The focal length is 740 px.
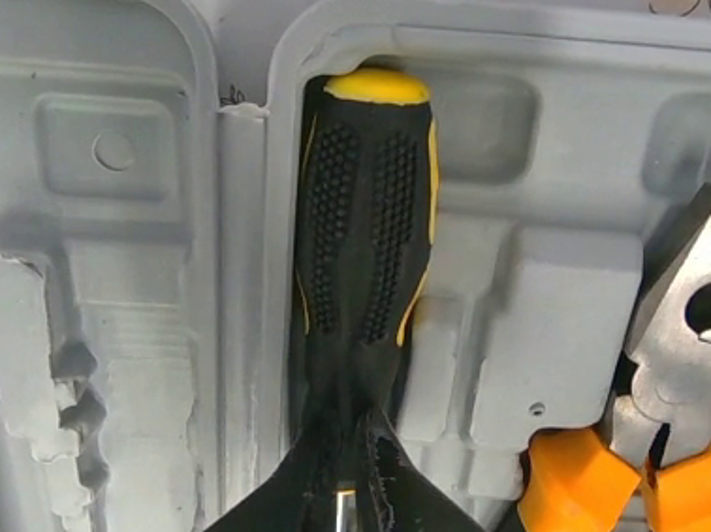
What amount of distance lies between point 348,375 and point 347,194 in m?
0.036

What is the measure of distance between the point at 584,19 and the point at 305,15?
0.146 ft

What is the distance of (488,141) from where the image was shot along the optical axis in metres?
0.138

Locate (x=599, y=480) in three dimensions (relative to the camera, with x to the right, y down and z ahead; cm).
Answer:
(5.1, 4.5, 15.2)

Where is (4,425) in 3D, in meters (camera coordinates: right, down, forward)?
(-0.078, 0.035, 0.160)

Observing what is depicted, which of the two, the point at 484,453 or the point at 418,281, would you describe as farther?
the point at 484,453

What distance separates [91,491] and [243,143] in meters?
0.095

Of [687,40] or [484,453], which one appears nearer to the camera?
[687,40]

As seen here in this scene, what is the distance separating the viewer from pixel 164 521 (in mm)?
177

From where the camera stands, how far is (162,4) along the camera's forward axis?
11.7 centimetres

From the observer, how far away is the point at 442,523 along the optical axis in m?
0.085

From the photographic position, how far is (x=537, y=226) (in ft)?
0.463

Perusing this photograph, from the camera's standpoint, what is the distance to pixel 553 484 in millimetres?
154

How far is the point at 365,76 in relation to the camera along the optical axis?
123 millimetres

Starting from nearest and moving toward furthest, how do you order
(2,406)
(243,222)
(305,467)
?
(305,467) → (243,222) → (2,406)

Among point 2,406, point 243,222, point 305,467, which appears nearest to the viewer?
point 305,467

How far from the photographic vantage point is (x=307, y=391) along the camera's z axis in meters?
0.144

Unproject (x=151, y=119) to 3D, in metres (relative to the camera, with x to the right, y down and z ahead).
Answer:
(-0.038, -0.027, 0.139)

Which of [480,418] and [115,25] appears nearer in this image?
[115,25]

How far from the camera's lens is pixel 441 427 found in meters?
0.154

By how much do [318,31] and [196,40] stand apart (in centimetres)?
1.9

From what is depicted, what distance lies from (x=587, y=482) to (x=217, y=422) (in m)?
0.079
